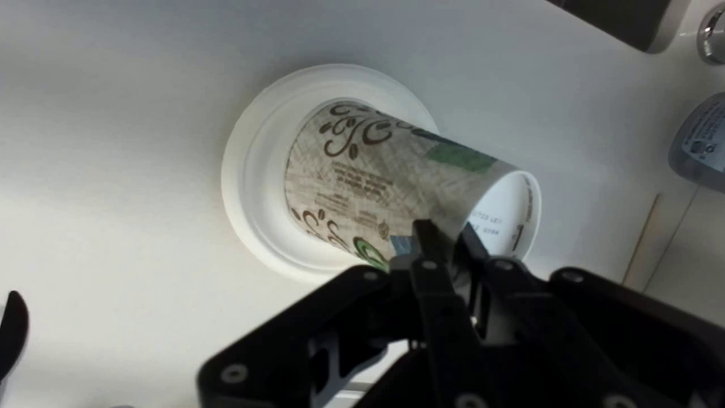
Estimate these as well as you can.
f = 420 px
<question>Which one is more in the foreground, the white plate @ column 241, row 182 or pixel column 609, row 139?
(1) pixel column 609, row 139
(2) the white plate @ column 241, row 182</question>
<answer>(2) the white plate @ column 241, row 182</answer>
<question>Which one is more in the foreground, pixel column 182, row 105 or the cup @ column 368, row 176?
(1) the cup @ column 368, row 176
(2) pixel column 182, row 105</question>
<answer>(1) the cup @ column 368, row 176</answer>
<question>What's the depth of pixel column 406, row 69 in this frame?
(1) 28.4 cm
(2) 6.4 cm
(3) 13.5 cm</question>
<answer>(1) 28.4 cm</answer>
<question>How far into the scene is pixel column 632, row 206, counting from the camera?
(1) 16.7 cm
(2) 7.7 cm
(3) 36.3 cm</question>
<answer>(3) 36.3 cm</answer>
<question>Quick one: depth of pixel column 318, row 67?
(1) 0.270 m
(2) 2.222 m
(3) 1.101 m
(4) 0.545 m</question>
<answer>(1) 0.270 m</answer>
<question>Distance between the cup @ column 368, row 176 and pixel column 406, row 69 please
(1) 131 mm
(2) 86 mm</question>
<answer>(1) 131 mm</answer>
